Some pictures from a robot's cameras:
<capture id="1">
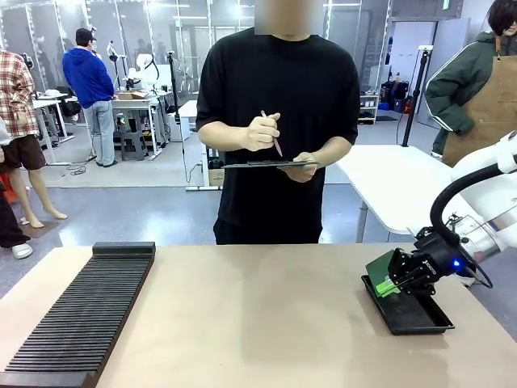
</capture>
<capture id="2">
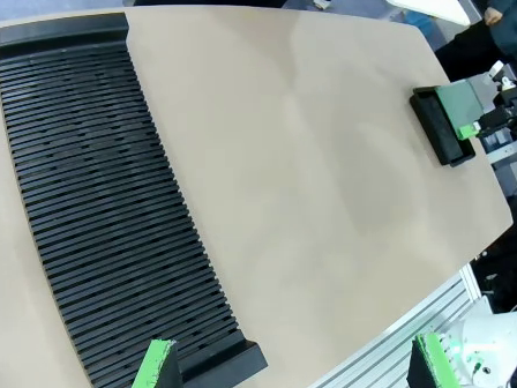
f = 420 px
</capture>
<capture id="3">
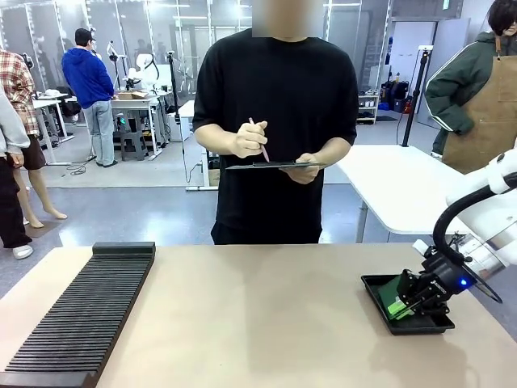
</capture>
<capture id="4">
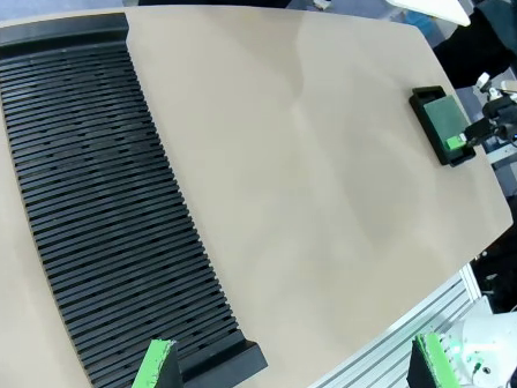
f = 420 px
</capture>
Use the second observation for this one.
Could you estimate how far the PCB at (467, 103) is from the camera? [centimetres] approximately 79.2cm
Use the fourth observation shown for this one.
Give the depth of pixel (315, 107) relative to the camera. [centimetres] approximately 69.6cm
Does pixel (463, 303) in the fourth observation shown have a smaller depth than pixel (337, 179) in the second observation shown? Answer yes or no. no
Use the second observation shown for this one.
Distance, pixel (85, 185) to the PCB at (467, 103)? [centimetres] approximately 74.3cm
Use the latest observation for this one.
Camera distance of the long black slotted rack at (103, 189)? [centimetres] approximately 44.3cm
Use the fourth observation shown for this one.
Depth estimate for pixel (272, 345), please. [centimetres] approximately 50.1cm
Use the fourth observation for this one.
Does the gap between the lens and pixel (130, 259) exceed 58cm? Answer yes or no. no
